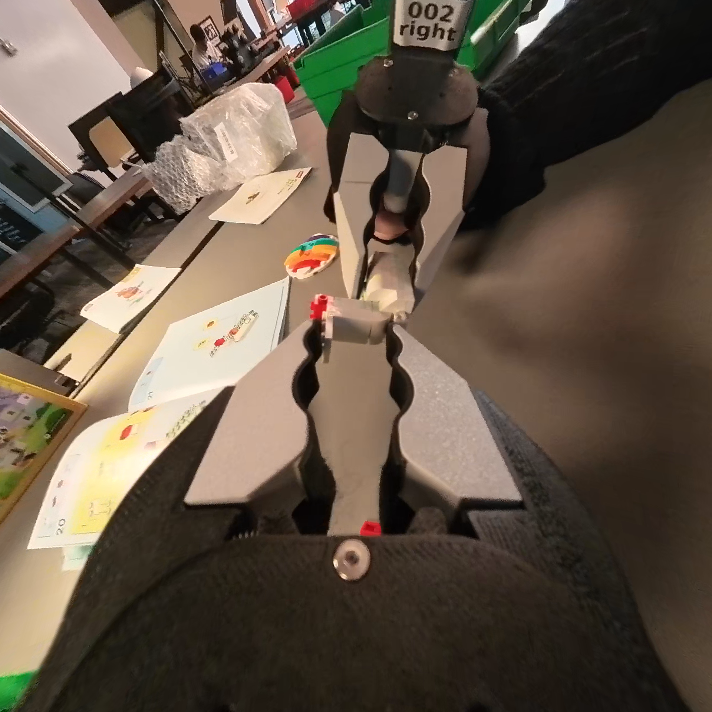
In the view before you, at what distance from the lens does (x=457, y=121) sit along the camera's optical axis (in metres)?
0.172

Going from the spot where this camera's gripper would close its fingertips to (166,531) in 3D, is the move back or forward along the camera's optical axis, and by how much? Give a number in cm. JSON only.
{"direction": "back", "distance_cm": 9.5}

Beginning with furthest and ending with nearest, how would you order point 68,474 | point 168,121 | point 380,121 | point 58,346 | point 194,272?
point 58,346
point 168,121
point 194,272
point 68,474
point 380,121

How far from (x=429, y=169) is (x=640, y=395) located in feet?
0.516

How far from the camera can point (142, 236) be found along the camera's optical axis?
3595 mm

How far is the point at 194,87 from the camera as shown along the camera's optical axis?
11.119ft

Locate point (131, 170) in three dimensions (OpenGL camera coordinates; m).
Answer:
(-1.704, 1.409, -2.267)

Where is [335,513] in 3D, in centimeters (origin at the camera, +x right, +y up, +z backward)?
(-1.1, -8.7, -16.5)

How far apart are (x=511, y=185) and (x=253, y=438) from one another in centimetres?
26.6

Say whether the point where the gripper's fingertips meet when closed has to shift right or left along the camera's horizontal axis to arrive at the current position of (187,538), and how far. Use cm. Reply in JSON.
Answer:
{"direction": "left", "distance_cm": 3.2}

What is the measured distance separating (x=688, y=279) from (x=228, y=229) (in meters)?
0.514

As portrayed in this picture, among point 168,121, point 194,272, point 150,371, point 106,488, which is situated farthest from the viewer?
point 168,121

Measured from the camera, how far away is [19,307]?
7.015 ft

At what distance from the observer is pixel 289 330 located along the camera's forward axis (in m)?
0.271

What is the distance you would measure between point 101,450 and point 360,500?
0.203m

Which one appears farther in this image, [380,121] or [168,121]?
[168,121]

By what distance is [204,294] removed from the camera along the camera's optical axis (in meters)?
0.376

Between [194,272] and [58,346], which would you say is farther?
[58,346]

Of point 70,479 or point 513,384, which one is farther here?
point 70,479

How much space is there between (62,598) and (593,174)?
489 millimetres

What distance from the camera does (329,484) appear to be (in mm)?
175

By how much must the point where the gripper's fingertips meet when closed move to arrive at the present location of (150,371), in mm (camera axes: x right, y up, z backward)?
(-218, -31, -164)

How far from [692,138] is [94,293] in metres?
4.165

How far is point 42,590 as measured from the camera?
21.5 cm

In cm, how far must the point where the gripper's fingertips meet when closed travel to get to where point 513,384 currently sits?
9.3

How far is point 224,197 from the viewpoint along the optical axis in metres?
0.569

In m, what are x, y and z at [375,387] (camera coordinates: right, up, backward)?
(0.013, -0.021, -0.200)
